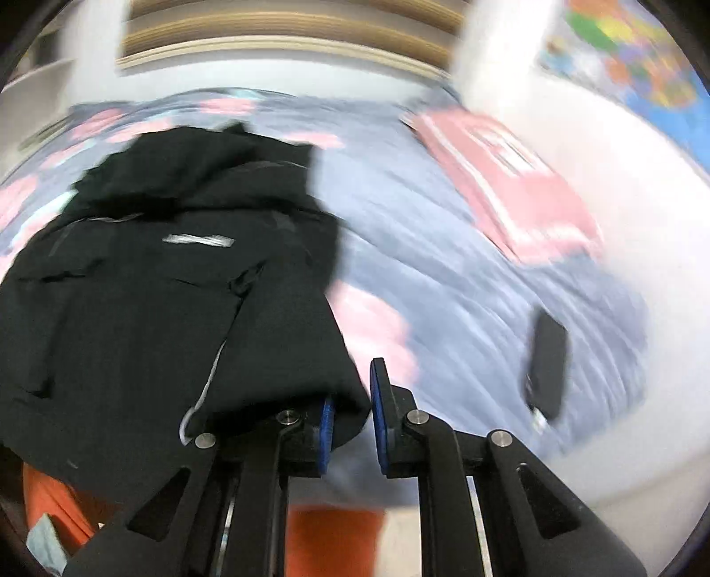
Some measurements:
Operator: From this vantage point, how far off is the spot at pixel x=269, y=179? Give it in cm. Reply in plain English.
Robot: 34.0 cm.
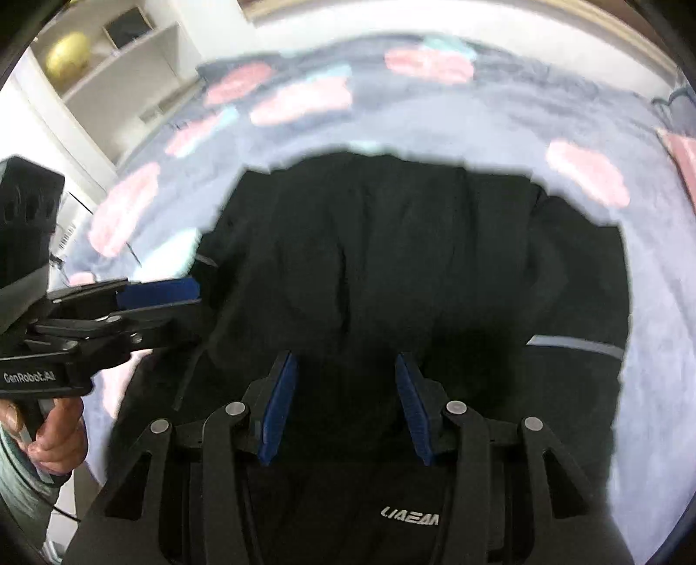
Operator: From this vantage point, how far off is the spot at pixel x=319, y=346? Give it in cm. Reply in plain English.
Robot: 17.6 cm.
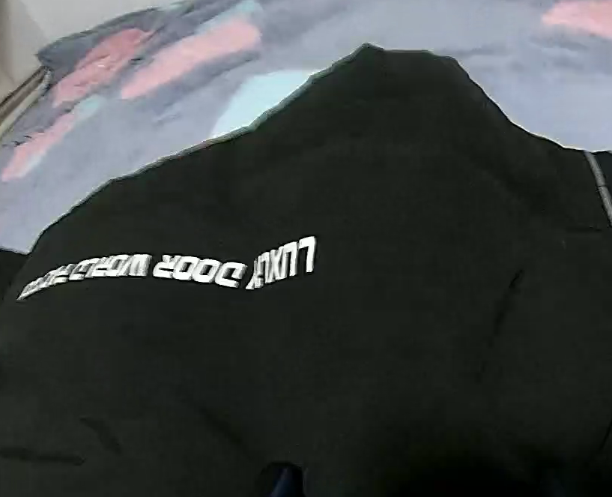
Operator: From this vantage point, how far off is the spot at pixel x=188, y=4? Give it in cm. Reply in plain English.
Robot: 86.5 cm.
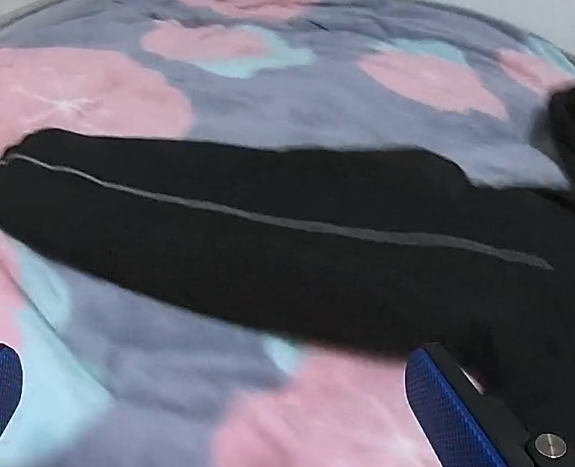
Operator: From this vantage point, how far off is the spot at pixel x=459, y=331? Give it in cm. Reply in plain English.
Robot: 29.1 cm.
